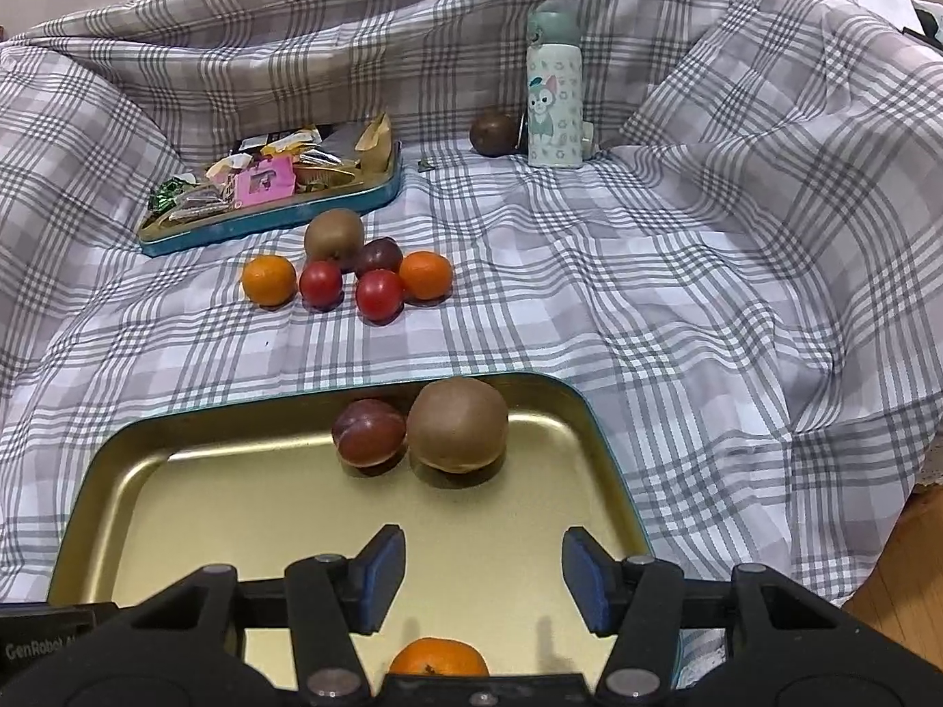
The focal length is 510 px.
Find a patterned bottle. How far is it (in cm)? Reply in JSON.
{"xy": [554, 61], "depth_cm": 46.4}
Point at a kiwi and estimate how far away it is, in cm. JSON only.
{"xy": [459, 415], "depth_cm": 26.6}
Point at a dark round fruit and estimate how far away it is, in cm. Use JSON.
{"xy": [383, 252], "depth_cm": 36.7}
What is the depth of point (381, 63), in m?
0.518
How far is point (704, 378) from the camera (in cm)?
30.4
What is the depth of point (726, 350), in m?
0.327
